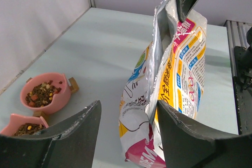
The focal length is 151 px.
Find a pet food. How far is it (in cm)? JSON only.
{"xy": [42, 94], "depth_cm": 42.9}
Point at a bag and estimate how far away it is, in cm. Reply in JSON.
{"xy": [180, 73], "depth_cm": 25.8}
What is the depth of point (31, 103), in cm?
40.6
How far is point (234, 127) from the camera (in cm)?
39.9
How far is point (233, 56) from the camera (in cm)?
56.8
